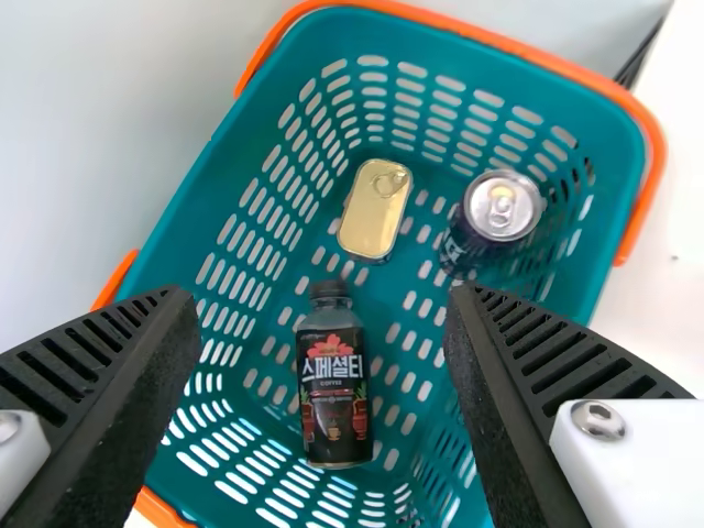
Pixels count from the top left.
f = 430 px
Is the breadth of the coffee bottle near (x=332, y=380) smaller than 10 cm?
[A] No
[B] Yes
B
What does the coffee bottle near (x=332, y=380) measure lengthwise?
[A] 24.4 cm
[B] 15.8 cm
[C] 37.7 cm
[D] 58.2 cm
B
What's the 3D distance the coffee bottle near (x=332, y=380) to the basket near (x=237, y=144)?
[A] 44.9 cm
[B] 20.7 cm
B
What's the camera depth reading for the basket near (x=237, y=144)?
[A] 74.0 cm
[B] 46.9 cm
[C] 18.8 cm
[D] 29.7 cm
D
